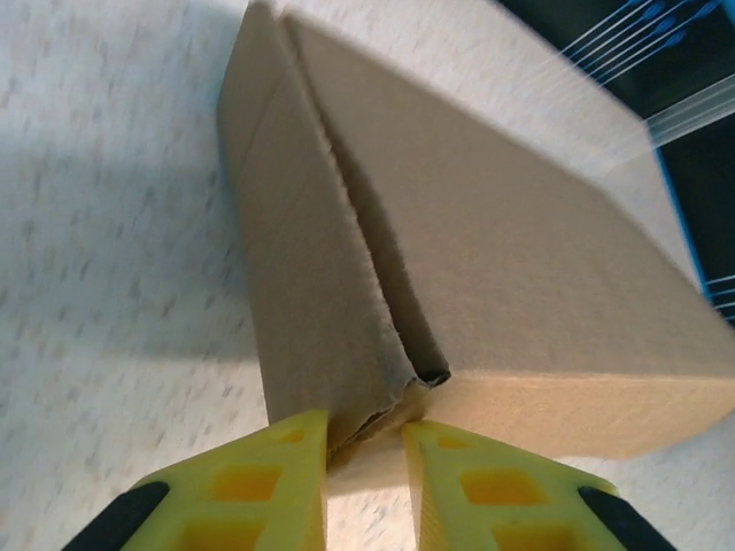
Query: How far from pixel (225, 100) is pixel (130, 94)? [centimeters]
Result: around 4 centimeters
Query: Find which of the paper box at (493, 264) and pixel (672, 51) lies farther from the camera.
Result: pixel (672, 51)
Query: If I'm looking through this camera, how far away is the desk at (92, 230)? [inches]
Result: around 6 inches
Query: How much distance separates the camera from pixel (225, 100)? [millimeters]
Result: around 183 millimeters
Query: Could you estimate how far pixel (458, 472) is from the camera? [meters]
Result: around 0.07 meters
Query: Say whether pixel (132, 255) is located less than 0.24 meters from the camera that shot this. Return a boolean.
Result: true
